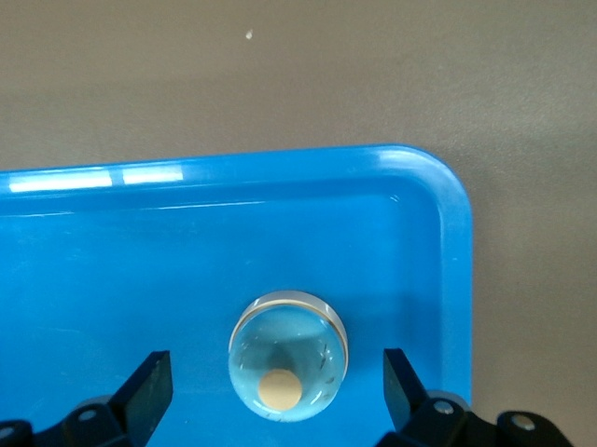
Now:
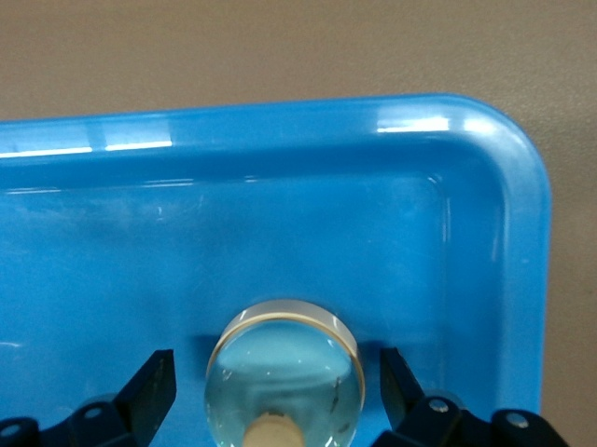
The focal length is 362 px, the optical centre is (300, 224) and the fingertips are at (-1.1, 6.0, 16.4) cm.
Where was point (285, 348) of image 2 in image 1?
[288, 325]
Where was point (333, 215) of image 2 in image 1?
[321, 226]
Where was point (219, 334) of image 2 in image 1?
[238, 317]
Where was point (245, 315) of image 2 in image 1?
[258, 302]
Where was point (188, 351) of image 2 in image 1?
[214, 331]
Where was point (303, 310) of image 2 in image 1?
[302, 298]
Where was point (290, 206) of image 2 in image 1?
[288, 220]
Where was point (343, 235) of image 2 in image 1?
[329, 240]
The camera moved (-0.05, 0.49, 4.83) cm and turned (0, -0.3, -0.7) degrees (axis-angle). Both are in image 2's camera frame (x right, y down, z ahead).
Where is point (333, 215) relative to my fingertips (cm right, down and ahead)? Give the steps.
In image 1: (321, 226)
Lens distortion: small
Without the rotation = (321, 226) rotated by (0, 0.3, 0.7) degrees = (323, 226)
Disparity in y = 226 - 215 = 11 px
Pixels from centre = 226 - 224 = 2 px
Depth = (focal length * move down - pixels from centre * move ahead) / disparity = (362 * 0.49 - 2 * 4.83) / 11 = (177.38 - 9.66) / 11 = 167.72 / 11 = 15.2 cm
Right of the camera = (x - centre x) * depth / focal length = (333 - 300) * 15.2 / 362 = 1.4 cm
Down from the camera = (y - centre y) * depth / focal length = (215 - 224) * 15.2 / 362 = -0.4 cm
From the fingertips = (right, down, depth) - fingertips = (1.4, -0.4, 15.2) - (-1.1, 6.0, 16.4) = (2.5, -6.4, -1.2) cm
Would closing now pinch that exact spot? no
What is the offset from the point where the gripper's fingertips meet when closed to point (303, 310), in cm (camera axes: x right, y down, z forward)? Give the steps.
In image 1: (302, 298)
Lens distortion: small
Without the rotation = (302, 298) rotated by (0, 0.3, 0.7) degrees = (303, 298)
Disparity in y = 298 - 310 = -12 px
Pixels from centre = 298 - 224 = 74 px
Depth = (focal length * move down - pixels from centre * move ahead) / disparity = (362 * 0.49 - 74 * 4.83) / (-12) = (177.38 - 357.42) / (-12) = -180.04 / (-12) = 15.0 cm
Right of the camera = (x - centre x) * depth / focal length = (303 - 300) * 15.0 / 362 = 0.1 cm
Down from the camera = (y - centre y) * depth / focal length = (310 - 224) * 15.0 / 362 = 3.6 cm
From the fingertips = (right, down, depth) - fingertips = (0.1, 3.6, 15.0) - (-1.1, 6.0, 16.4) = (1.2, -2.4, -1.4) cm
Would closing now pinch that exact spot? no
